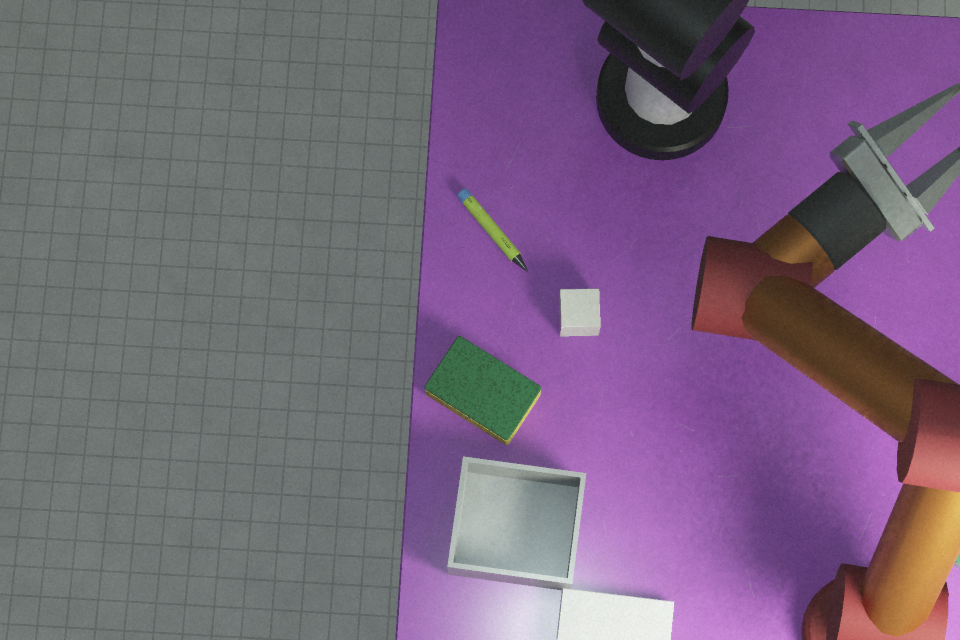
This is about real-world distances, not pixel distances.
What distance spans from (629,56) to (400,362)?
1089 millimetres

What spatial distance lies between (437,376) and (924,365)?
0.565 metres

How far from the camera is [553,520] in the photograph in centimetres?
213.3

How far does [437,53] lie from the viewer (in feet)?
7.417

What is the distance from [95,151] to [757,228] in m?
1.281

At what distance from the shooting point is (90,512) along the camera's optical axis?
9.860 feet

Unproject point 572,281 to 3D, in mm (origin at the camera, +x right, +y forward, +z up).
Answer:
(97, 2198, 40)

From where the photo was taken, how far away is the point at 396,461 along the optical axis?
3.023 meters

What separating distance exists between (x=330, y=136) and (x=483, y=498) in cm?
112.8

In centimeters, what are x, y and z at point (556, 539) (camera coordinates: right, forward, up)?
(7.8, 212.8, -22.3)

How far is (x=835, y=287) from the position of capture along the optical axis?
2.196 meters

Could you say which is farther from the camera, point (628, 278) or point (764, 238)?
point (628, 278)

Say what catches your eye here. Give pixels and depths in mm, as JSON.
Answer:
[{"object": "sponge", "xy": [482, 390], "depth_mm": 2135}, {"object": "marker", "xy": [491, 228], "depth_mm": 2198}]

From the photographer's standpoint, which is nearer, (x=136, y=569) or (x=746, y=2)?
(x=746, y=2)

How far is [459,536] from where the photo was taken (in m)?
2.129

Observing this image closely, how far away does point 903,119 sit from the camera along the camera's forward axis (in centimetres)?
190.6

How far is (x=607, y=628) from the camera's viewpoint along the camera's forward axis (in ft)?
6.839

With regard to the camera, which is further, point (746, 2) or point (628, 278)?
point (628, 278)
